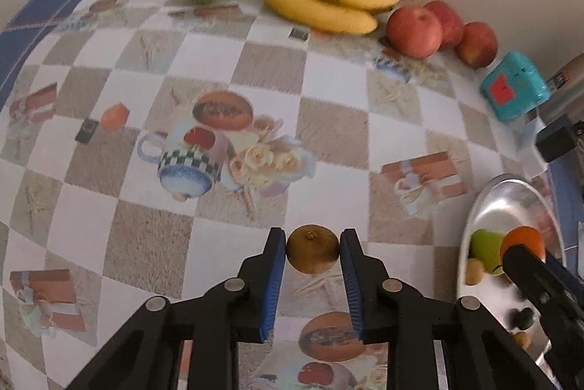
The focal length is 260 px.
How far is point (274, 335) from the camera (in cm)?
15.3
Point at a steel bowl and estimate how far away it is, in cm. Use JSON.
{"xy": [507, 203], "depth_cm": 24.3}
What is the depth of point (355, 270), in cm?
9.2
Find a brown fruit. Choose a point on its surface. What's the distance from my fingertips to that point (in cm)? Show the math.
Where the fingertips would meet: pixel (308, 234), depth ≈ 13.1 cm
Brown fruit: pixel (313, 248), depth ≈ 12.4 cm
Ahead = object depth - fingertip depth = 12.4 - 13.1 = -0.7 cm
Right of the fingertips ≈ 0.2 cm
Down from the fingertips ≈ 0.5 cm
Total distance = sqrt(ahead^2 + right^2 + down^2) = sqrt((-0.7)^2 + 0.2^2 + 0.5^2) = 0.9 cm
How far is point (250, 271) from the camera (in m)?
0.09
